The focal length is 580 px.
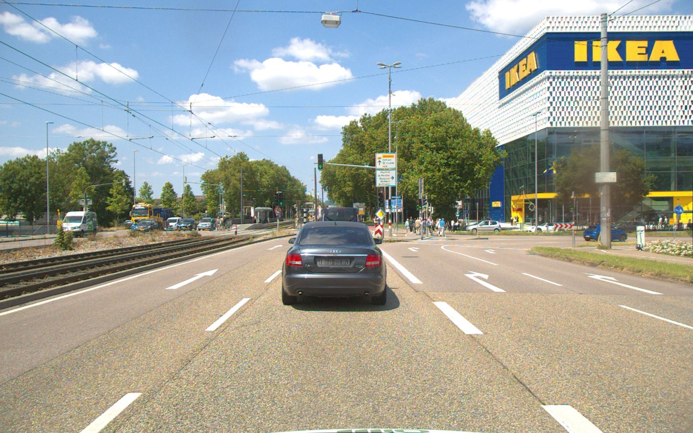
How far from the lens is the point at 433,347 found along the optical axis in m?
6.91

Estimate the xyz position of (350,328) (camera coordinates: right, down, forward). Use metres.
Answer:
(-0.02, 1.53, 8.13)

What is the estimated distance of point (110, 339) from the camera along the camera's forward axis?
7299 millimetres

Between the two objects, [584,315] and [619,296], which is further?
[619,296]

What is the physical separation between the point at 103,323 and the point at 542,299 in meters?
7.70

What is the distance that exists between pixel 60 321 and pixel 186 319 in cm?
181

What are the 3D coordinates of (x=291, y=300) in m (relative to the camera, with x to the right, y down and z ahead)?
(-1.00, 1.38, 9.62)

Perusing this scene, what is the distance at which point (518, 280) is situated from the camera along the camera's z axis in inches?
579

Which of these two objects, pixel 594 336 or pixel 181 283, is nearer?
pixel 594 336

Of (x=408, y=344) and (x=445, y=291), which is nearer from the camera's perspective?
(x=408, y=344)

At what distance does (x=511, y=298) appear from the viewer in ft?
36.8

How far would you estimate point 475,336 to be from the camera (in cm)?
761

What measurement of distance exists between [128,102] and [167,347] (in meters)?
25.6

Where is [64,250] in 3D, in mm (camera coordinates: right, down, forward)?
(-14279, 1795, 28881)

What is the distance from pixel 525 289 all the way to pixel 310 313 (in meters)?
5.70

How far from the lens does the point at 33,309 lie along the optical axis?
9.55 meters

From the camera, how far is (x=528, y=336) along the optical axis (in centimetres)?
758

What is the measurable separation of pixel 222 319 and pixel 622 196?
75.0 meters

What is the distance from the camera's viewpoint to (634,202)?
79895 mm

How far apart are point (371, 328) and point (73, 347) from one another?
147 inches

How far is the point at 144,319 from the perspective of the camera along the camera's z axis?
338 inches

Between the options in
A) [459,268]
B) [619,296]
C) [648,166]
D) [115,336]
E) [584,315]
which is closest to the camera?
[115,336]

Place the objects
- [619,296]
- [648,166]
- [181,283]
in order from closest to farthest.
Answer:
[619,296]
[181,283]
[648,166]
